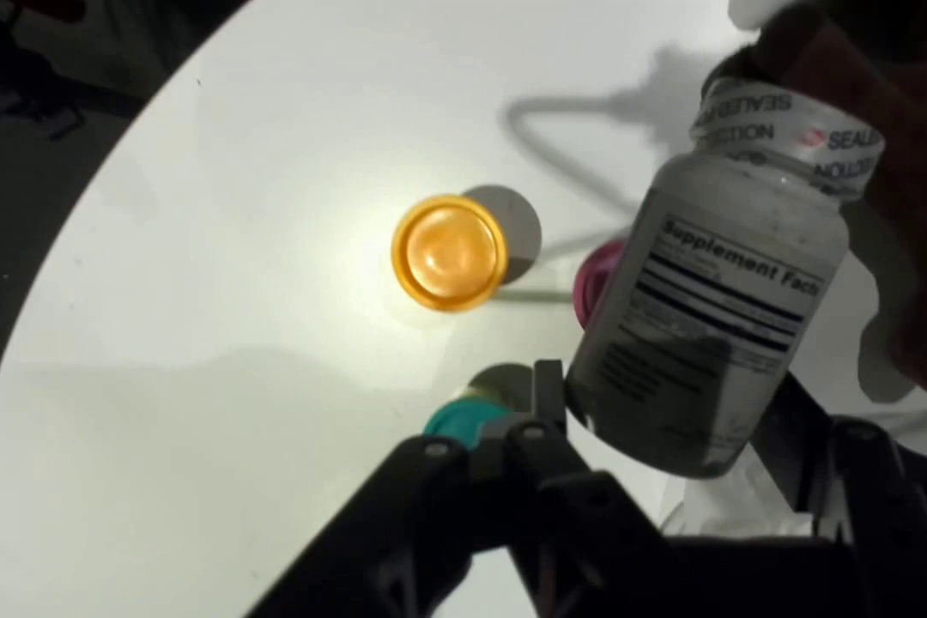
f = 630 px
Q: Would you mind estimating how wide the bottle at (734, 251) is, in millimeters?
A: 38 millimeters
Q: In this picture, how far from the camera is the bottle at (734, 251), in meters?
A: 0.114 meters
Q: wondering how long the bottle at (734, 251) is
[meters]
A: 0.076 meters
